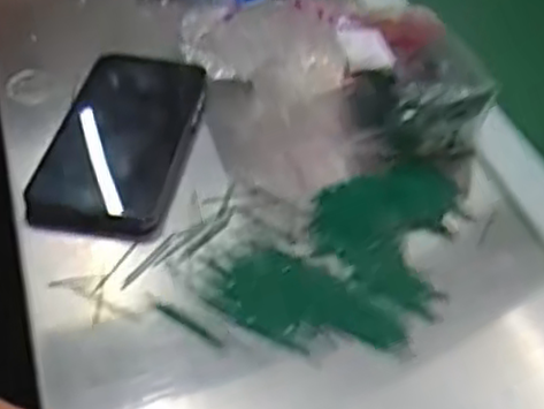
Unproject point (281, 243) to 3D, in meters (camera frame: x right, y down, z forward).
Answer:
(0.005, 0.023, 0.481)

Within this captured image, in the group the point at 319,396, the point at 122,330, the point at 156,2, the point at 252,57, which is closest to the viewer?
the point at 122,330

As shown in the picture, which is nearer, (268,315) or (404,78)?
(268,315)

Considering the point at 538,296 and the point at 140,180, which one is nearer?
the point at 538,296

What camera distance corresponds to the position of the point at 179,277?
1.505 ft

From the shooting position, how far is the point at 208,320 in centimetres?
43.7

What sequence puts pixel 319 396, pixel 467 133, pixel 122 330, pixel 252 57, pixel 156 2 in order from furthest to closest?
pixel 156 2
pixel 252 57
pixel 467 133
pixel 319 396
pixel 122 330

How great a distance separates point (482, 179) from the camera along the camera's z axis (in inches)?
22.22

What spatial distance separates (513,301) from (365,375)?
0.312 ft

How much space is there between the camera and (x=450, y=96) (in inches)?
20.19

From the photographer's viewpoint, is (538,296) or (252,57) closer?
(538,296)

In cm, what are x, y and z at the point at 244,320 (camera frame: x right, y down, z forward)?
(-1.4, 6.1, 43.4)

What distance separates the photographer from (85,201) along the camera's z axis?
0.482 metres

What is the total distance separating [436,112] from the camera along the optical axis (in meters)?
0.514

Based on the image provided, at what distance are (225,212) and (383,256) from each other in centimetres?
9.8

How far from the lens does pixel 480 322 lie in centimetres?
46.4

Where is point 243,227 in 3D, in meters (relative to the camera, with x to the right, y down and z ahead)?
(-0.017, 0.014, 0.490)

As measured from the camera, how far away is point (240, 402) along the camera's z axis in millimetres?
487

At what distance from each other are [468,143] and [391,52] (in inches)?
3.51

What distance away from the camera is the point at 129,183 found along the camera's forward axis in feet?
1.642

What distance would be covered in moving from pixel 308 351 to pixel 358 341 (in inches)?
1.06

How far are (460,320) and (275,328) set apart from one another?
112 mm

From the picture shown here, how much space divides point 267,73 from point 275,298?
0.704 feet
